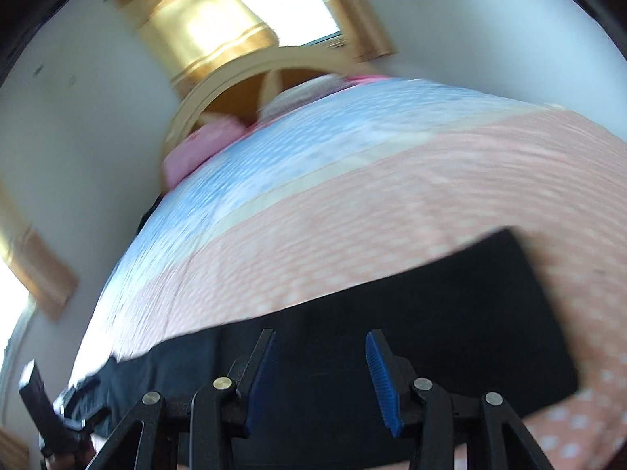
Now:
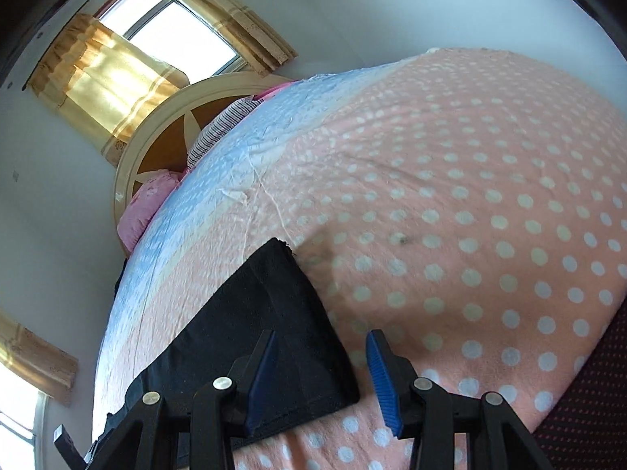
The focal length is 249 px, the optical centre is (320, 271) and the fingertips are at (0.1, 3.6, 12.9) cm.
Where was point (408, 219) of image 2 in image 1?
[600, 258]
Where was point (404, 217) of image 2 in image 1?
[598, 255]
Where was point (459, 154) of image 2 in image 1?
[621, 223]
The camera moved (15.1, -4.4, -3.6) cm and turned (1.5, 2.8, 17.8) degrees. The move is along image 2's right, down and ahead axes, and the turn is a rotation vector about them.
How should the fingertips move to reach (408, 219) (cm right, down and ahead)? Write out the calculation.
In image 1: (600, 258)
Lens distortion: too large to triangulate
Depth by eye ≈ 14.5 cm
Right of the camera ≈ 5.5 cm
Down from the camera ≈ -3.2 cm
Offset = (right, down, depth) − fingertips = (5.5, -3.2, 14.5) − (0.1, 3.6, 12.9) = (5.4, -6.8, 1.6) cm
Between the fingers? no
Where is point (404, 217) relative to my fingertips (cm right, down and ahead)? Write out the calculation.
In image 1: (598, 255)
Lens distortion: too large to triangulate
Depth by eye ≈ 14.7 cm
Right of the camera ≈ 5.3 cm
Down from the camera ≈ -3.4 cm
Offset = (right, down, depth) − fingertips = (5.3, -3.4, 14.7) − (0.1, 3.6, 12.9) = (5.2, -7.0, 1.8) cm
Between the fingers? no
